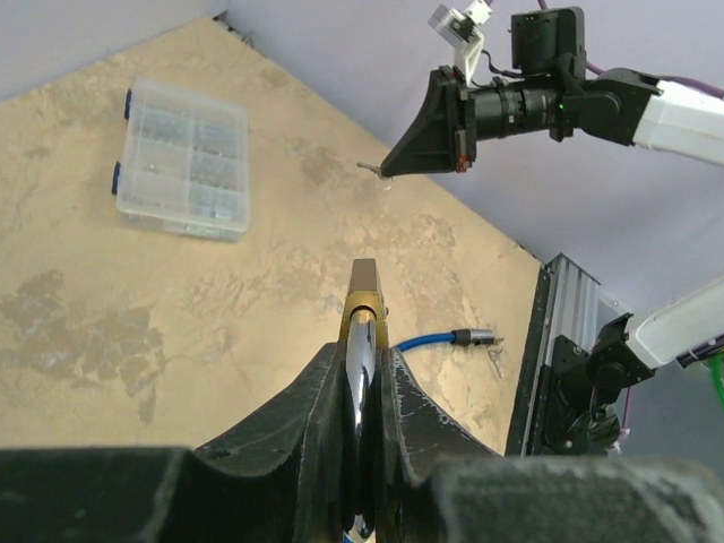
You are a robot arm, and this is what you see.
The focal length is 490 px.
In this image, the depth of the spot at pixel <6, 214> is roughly 0.484 m.
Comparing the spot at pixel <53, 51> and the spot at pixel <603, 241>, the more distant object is the spot at pixel <603, 241>.
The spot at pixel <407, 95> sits 0.821 m from the camera.
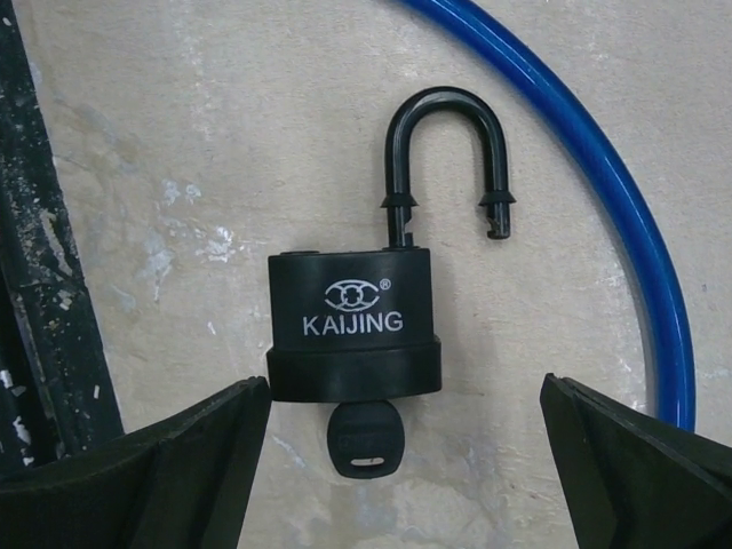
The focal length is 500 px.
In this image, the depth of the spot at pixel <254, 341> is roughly 0.190 m.
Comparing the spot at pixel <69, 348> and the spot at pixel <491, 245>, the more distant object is the spot at pixel <69, 348>.
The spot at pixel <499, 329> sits 0.180 m from the camera.
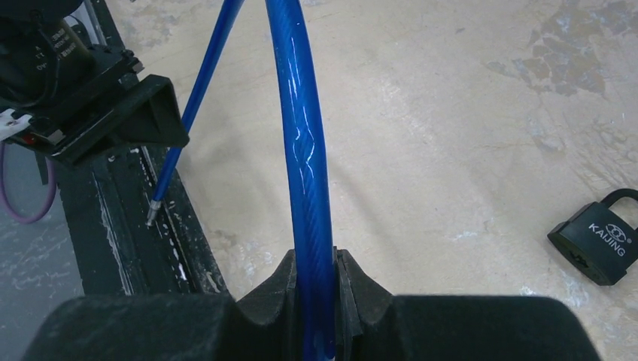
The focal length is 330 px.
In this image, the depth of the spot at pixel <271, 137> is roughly 0.379 m.
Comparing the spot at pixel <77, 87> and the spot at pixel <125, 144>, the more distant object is the spot at pixel <125, 144>.
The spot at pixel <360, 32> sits 0.399 m from the camera.
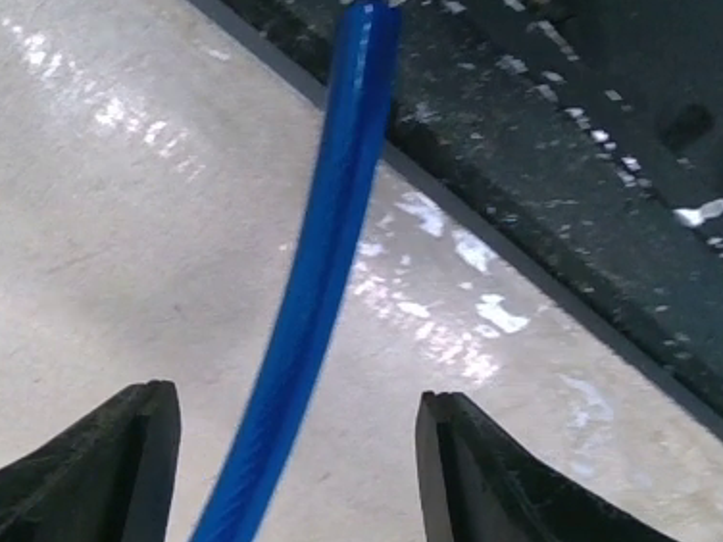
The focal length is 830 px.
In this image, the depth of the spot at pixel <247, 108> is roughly 0.185 m.
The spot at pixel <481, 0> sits 0.168 m from the camera.
